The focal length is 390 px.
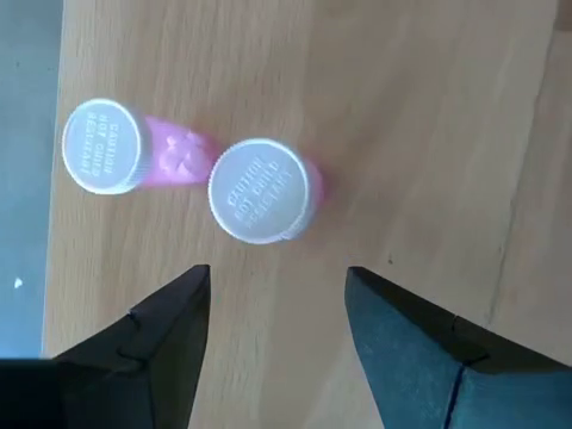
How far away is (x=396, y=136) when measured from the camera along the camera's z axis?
0.147m

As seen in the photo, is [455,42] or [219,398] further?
[219,398]

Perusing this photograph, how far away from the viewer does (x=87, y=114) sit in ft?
0.335

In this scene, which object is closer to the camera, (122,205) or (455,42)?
(455,42)

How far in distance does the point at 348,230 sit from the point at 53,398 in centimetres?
13.0

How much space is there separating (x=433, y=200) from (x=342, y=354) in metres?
0.070

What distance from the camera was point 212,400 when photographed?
0.565 ft

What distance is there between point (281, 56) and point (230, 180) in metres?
0.076

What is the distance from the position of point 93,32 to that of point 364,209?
142 millimetres

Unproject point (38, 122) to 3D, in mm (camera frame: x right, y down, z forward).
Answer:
(-866, -325, 1275)

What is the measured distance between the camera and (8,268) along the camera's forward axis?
4.487 ft

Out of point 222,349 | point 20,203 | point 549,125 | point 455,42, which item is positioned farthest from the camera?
point 20,203

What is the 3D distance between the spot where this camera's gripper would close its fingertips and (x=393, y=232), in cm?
5.9

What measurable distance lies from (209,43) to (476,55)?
0.328 ft

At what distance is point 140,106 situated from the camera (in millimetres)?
165

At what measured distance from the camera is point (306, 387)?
16.4 cm

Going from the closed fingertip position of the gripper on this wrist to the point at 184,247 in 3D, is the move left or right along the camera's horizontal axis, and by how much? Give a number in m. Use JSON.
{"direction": "left", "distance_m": 0.045}

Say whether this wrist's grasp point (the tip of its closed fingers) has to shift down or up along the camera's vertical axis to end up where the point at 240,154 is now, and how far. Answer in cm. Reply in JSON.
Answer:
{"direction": "up", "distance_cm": 3.5}

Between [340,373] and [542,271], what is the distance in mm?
198

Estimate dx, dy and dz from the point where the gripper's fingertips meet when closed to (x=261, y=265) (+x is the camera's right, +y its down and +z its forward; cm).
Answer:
(-1.0, 0.1, 5.2)

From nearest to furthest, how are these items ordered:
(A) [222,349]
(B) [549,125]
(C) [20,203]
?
(A) [222,349] < (B) [549,125] < (C) [20,203]

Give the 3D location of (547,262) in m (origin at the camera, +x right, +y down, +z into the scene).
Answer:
(0.179, 0.033, 0.280)

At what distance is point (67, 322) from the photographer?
0.182 metres

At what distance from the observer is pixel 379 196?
15.0 centimetres

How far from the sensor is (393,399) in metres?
0.082

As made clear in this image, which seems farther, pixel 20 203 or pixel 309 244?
pixel 20 203

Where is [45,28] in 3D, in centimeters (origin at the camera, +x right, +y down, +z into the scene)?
(-81.4, -63.5, 123.5)
